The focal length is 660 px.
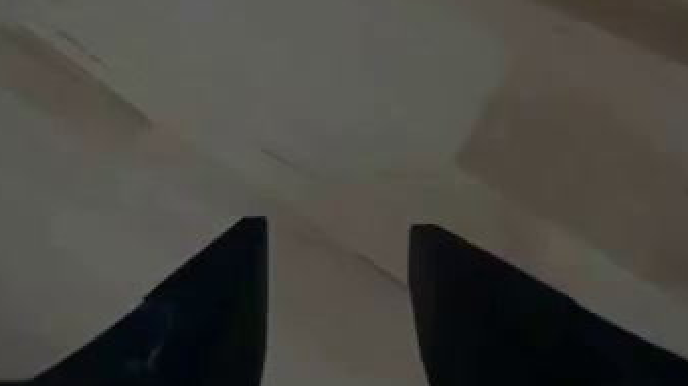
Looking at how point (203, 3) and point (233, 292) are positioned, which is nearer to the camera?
point (233, 292)

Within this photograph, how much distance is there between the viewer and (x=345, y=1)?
24.4 cm

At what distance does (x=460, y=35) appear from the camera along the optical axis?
0.801ft

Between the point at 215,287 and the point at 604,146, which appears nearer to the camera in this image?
the point at 215,287

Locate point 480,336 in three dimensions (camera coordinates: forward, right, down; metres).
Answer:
(0.080, 0.016, 0.017)

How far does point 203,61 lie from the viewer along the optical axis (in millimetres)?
246

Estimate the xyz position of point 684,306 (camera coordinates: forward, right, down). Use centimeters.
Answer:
(24.6, 11.9, 3.9)

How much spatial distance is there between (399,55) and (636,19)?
8.6 cm

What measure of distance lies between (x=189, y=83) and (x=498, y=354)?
0.196 metres

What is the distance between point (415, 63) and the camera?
0.803 feet

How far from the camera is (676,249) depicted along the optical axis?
0.246 meters

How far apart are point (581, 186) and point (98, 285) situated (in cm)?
18.4

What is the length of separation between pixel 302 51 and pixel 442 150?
64 mm

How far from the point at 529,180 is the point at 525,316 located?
0.179 metres

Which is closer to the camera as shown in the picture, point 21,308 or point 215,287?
point 215,287

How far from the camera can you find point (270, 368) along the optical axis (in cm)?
25.0

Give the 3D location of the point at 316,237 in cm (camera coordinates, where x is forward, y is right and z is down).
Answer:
(24.8, -1.1, 1.6)

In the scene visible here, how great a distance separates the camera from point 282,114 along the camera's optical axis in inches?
9.69

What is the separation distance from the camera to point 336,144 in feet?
0.808

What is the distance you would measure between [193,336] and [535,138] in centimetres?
20.1

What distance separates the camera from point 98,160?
0.248m
